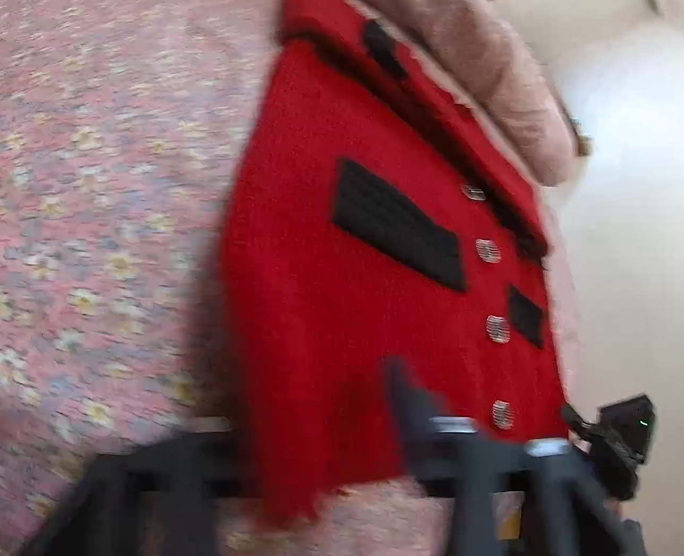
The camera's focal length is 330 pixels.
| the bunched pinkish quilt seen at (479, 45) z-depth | 0.43 m |
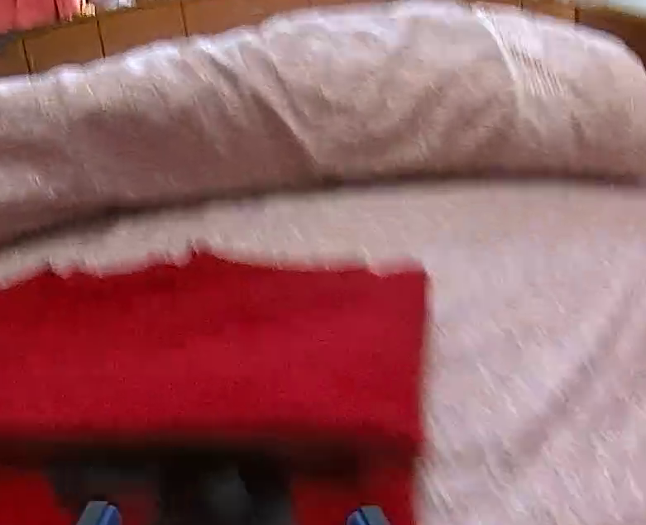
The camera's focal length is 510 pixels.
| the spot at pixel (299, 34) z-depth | 0.53 m |
